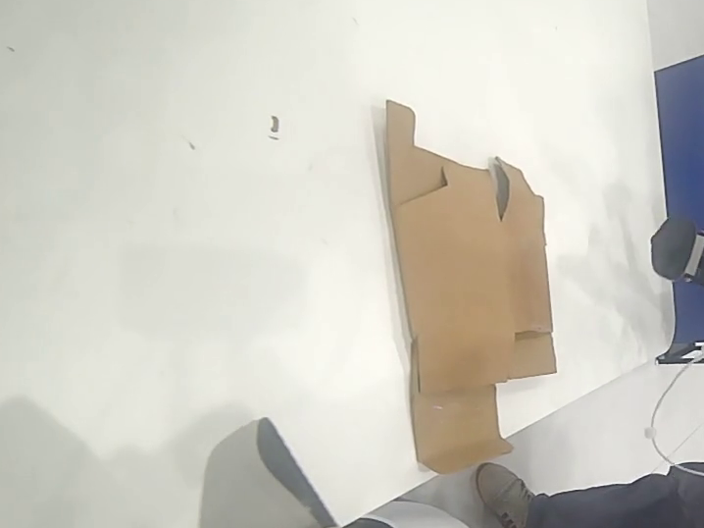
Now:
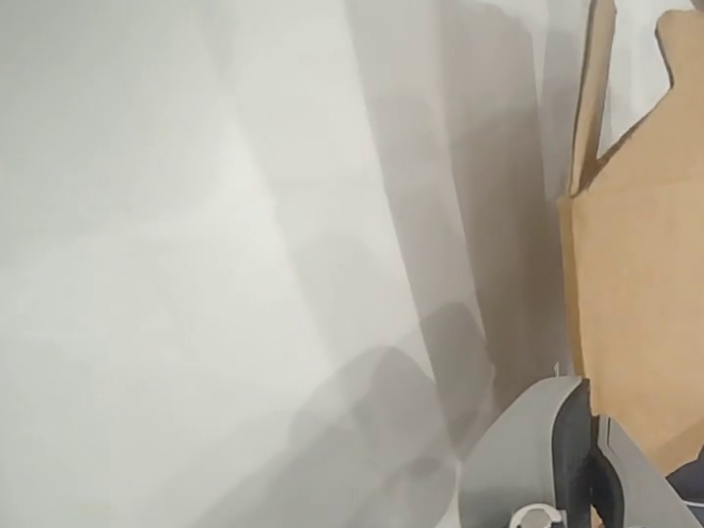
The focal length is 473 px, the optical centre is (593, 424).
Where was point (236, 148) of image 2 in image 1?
[381, 174]
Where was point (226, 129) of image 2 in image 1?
[379, 168]
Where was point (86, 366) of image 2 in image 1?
[337, 210]
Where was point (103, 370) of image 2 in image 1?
[340, 213]
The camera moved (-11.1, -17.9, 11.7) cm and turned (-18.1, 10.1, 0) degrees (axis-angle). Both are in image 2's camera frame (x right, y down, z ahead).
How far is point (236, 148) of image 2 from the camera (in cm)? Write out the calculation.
Same point in image 1: (381, 174)
Lens distortion: too large to triangulate
Depth by eye: about 7.3 cm
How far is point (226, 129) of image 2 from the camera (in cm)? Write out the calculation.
Same point in image 1: (379, 168)
Lens distortion: too large to triangulate
Depth by eye: about 7.1 cm
